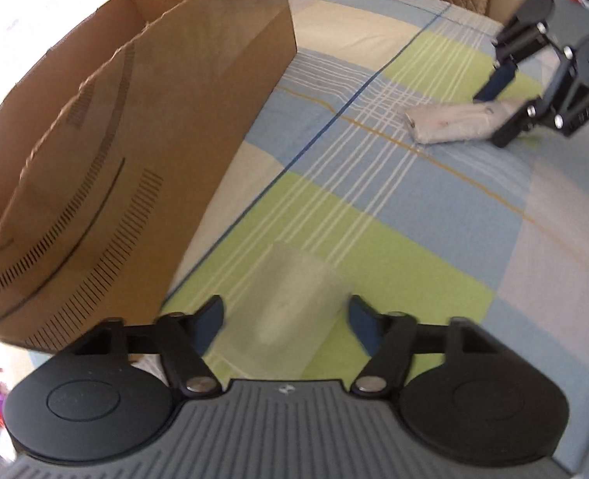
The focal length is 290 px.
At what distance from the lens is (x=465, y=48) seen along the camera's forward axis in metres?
0.26

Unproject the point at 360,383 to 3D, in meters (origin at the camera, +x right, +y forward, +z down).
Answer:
(0.016, 0.063, 0.035)

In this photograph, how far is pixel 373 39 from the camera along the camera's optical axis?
0.907 feet

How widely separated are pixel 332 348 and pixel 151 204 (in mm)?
131

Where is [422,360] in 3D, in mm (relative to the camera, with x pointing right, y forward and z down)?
(74, 144, 70)

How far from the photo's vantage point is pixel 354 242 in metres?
0.18

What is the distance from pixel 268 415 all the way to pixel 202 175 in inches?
6.64

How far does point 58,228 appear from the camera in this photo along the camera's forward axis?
0.09m

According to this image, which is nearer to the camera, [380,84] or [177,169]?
[177,169]

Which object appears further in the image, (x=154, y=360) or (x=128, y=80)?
(x=154, y=360)

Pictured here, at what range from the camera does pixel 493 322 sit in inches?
5.71

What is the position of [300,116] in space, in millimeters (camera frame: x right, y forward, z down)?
(6, 234, -105)

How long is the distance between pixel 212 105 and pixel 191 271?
11.3 centimetres

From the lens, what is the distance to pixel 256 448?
1.68 inches

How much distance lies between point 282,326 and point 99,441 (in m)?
0.12

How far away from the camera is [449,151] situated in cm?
20.0

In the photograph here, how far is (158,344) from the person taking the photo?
0.08 meters

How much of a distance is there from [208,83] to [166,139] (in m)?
0.05

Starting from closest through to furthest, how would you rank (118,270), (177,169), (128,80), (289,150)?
1. (128,80)
2. (118,270)
3. (177,169)
4. (289,150)

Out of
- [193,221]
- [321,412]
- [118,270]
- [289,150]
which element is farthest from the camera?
[289,150]

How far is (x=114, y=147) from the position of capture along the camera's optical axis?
0.361 feet

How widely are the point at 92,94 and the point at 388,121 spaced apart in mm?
214

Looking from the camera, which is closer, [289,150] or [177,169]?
[177,169]
